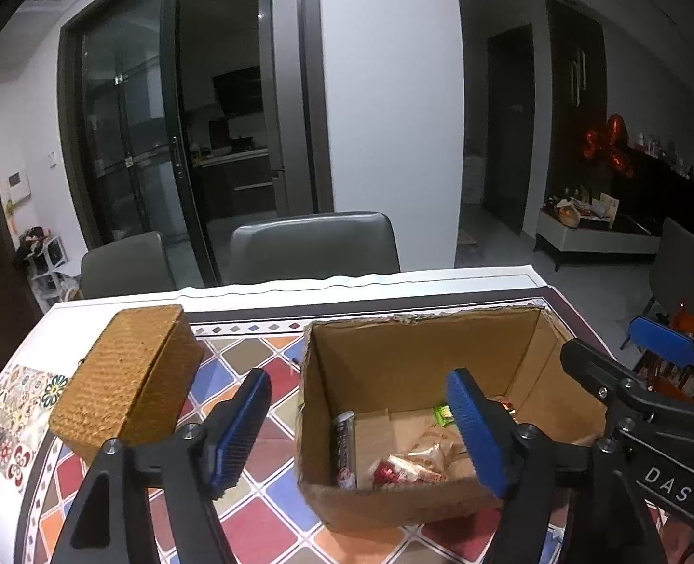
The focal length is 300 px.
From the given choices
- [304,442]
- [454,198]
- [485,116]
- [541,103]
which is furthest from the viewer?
[485,116]

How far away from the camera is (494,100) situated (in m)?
2.515

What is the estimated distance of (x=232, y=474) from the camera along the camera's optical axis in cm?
7.2

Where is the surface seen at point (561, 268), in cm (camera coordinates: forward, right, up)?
(194.6, 173.1, 13.4)

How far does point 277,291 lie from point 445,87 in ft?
3.608

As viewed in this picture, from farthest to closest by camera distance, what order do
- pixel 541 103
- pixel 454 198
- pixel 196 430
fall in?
pixel 541 103
pixel 454 198
pixel 196 430

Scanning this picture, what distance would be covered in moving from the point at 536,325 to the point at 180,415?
452 mm

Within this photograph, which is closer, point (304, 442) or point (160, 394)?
point (304, 442)

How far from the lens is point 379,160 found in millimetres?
1194

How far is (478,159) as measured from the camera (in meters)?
2.964

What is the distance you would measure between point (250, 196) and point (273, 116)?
6.537 ft

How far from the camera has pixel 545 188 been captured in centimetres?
195.7

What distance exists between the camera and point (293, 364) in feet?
1.361

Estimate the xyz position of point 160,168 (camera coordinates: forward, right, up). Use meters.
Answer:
(1.263, -0.986, 0.607)

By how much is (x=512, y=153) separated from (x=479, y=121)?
0.704 meters

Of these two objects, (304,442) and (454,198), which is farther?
(454,198)

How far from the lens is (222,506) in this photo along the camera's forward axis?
0.229m

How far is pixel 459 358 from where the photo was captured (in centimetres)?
27.5

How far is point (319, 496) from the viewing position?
0.131m

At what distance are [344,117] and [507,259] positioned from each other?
171.7cm

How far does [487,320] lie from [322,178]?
3.672 ft

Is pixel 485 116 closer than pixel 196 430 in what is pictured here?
No

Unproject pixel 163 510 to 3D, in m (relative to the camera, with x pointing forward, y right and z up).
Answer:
(0.212, -0.213, -0.254)
